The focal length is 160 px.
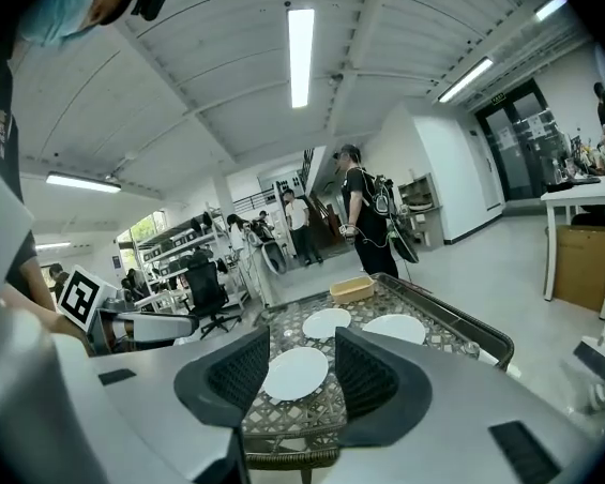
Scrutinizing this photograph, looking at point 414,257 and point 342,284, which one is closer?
point 342,284

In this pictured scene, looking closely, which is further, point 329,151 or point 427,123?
point 329,151

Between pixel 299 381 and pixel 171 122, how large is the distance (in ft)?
8.911

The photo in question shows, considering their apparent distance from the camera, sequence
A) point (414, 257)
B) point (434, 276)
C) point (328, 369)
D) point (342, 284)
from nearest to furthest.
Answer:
point (328, 369)
point (342, 284)
point (414, 257)
point (434, 276)

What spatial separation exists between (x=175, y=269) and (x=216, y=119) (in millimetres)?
2708

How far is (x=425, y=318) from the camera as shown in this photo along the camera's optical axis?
343 millimetres

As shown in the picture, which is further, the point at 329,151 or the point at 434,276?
the point at 329,151

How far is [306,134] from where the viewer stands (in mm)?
3091

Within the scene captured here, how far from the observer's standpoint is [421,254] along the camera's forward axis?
245.9 centimetres

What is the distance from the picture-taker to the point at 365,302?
1.767 ft

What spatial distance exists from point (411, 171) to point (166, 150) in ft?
14.472

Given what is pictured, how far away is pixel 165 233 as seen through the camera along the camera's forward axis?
2.562 m

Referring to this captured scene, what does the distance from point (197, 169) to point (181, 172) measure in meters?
0.340

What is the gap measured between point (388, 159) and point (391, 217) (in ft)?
9.463

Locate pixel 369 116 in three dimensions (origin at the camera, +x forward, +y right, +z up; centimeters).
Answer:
(274.6, 139.8, 260.9)

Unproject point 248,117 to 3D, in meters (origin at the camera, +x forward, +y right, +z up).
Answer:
(2.089, -0.813, 1.944)

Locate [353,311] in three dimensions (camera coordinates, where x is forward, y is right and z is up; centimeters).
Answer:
(51.5, 17.8, -23.7)

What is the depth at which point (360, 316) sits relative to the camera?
47.1 cm

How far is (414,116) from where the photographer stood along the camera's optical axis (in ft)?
7.333

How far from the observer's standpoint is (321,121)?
2757 mm

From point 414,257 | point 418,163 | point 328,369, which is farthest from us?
point 418,163

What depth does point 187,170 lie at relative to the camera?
9.016 feet

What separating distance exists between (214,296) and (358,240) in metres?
2.043
